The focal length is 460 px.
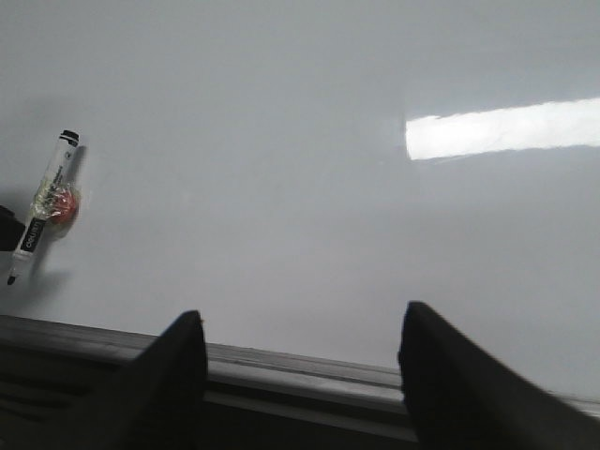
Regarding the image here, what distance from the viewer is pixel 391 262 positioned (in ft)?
0.961

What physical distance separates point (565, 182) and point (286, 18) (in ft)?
0.797

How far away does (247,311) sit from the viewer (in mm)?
322

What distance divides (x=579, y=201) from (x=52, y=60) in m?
0.489

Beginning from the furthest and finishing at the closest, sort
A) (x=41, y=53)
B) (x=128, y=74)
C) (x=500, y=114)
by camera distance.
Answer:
(x=41, y=53)
(x=128, y=74)
(x=500, y=114)

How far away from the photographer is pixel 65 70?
0.463m

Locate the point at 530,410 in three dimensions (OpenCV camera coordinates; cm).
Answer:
(3.4, 3.0, 7.0)

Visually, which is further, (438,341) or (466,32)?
(466,32)

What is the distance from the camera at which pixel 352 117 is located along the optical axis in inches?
13.00

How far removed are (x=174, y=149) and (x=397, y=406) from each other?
0.851ft

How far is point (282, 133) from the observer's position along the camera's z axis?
0.349 meters

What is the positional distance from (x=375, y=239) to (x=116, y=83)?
0.955 feet

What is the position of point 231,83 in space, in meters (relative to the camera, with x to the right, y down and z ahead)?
(-0.060, -0.108, 0.380)

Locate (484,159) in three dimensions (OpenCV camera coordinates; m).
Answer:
(0.112, -0.034, 0.288)

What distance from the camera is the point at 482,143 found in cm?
29.1

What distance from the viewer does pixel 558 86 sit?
282 mm

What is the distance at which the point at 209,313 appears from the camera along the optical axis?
0.333 m

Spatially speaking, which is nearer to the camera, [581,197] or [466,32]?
[581,197]

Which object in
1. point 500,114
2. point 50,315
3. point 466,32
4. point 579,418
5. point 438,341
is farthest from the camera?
point 50,315

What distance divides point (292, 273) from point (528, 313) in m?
0.146

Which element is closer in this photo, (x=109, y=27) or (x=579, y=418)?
(x=579, y=418)

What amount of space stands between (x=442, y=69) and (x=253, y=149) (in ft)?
0.484

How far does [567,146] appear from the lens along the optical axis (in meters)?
0.272
